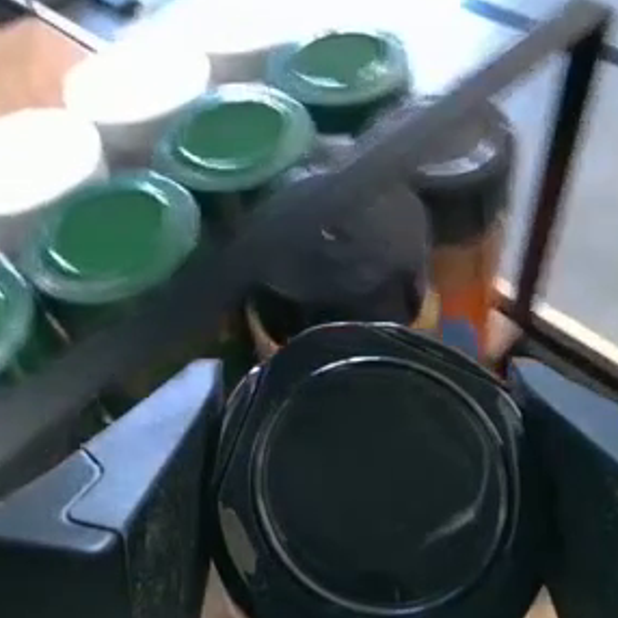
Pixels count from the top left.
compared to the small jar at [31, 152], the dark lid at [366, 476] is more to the right in this shot.
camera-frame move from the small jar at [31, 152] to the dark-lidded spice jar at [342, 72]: 8.9 cm to the right, 2.6 cm up and 1.2 cm forward
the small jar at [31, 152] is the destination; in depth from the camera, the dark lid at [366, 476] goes farther
